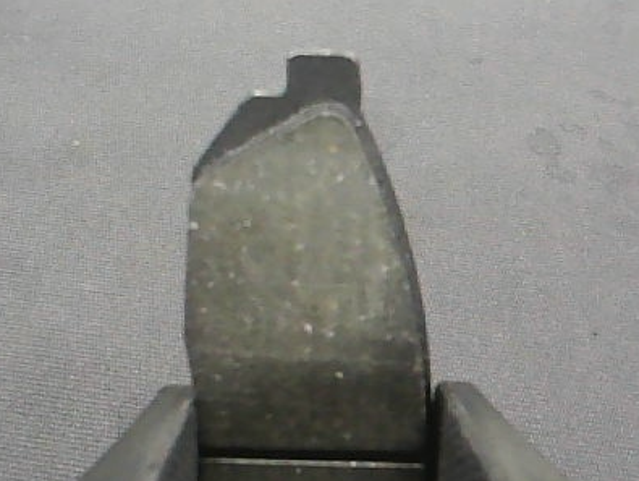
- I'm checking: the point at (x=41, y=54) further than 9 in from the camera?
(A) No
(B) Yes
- B
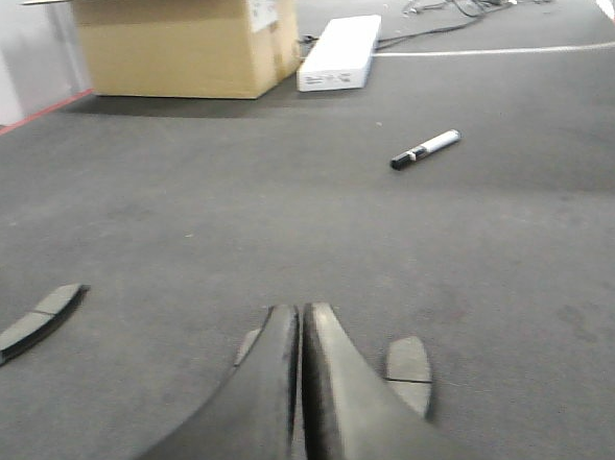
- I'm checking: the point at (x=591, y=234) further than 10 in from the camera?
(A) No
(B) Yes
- B
